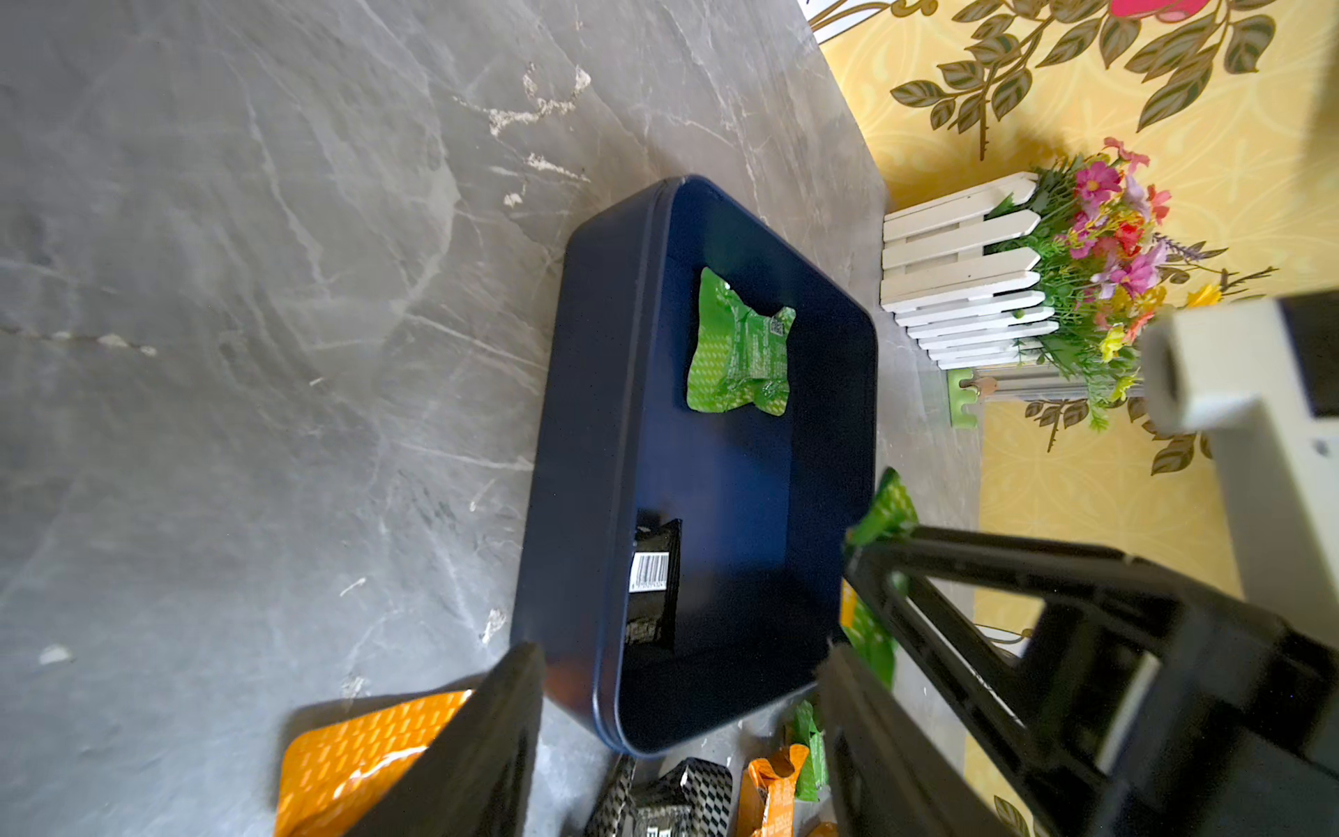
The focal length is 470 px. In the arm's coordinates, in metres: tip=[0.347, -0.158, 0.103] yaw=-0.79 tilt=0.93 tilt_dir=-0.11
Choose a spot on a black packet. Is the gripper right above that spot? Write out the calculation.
Black packet: at (652, 580)
Going straight down, the gripper lands at: (469, 574)
Error right in the picture ≈ 0.072 m
Error up in the picture ≈ -0.014 m
Picture right, in the arm's axes = (cos(yaw), sin(yaw)) = (cos(-0.79), sin(-0.79)) = (0.704, -0.710)
Picture up, in the arm's axes = (-sin(yaw), cos(yaw)) = (0.710, 0.704)
Move = error right * picture right + error up * picture up = 0.072 * (0.704, -0.710) + (-0.014) * (0.710, 0.704) = (0.041, -0.061) m
Goal = tip + move = (0.347, -0.158) + (0.041, -0.061) = (0.388, -0.219) m
Length of the move = sqrt(0.041^2 + (-0.061)^2) = 0.073 m
Lined up (within 0.02 m)? 0.073 >= 0.02, so no
